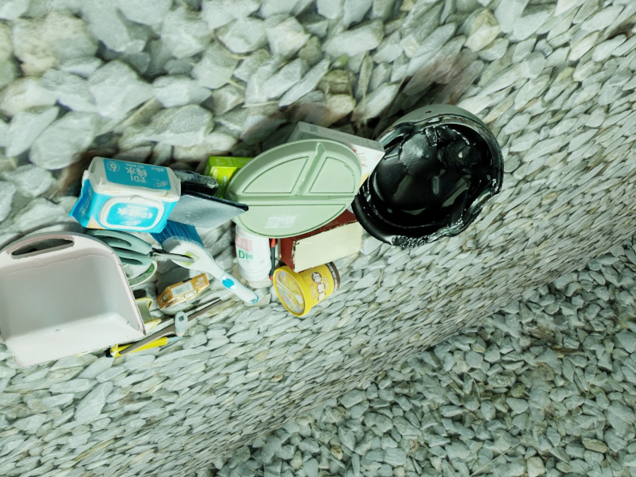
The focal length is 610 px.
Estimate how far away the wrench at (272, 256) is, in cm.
121.2
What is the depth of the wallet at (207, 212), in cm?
92.4
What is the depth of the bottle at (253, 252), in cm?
113.3
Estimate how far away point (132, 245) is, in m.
0.905
